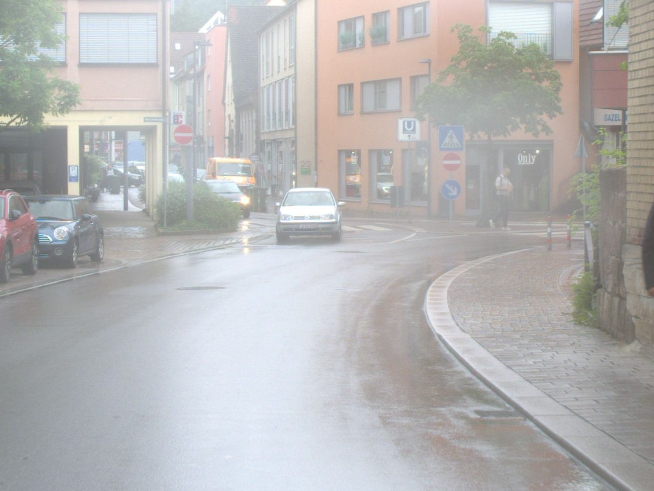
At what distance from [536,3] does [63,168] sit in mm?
20104

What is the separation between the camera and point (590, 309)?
66.6 feet

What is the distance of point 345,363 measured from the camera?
1559 centimetres

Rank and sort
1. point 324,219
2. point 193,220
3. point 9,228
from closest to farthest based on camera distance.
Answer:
point 9,228 < point 324,219 < point 193,220

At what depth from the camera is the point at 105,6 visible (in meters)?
51.3

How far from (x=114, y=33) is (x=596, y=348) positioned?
3696 cm

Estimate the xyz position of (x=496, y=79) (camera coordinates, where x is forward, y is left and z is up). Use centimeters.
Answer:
(5325, -527, 515)

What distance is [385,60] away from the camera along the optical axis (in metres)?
72.8

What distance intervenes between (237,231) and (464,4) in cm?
1970

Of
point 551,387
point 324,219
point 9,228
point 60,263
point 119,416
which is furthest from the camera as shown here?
point 324,219

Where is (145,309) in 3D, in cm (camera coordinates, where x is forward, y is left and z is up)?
(2221, 236, -83)

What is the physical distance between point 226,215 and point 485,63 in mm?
10815

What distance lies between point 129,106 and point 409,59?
20.9m

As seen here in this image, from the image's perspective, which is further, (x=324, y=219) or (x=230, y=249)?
(x=230, y=249)

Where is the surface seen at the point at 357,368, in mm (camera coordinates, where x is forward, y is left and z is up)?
(15295, -271, -1093)

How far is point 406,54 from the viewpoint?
2772 inches

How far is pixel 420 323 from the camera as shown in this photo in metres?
57.8

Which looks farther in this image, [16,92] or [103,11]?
[103,11]

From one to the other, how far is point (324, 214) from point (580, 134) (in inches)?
935

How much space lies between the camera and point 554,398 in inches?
491

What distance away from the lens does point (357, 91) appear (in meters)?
76.2

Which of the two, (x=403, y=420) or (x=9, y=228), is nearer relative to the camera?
(x=403, y=420)

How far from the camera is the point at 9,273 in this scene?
28453mm
